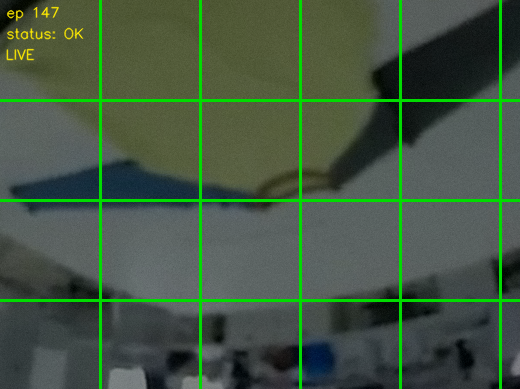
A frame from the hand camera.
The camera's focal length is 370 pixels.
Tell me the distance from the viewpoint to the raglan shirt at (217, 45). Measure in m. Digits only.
0.332
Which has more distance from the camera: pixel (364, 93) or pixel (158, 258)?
pixel (158, 258)
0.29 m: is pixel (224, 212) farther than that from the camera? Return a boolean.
True
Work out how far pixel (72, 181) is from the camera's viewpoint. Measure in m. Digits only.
0.538
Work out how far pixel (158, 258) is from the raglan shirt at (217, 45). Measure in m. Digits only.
0.633
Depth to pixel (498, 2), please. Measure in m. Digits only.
0.281
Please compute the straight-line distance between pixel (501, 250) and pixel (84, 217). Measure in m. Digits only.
1.167
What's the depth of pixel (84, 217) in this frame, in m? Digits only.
0.659
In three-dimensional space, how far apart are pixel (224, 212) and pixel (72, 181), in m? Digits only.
0.262
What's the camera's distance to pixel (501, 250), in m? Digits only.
0.978
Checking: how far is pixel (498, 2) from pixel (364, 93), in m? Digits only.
0.187
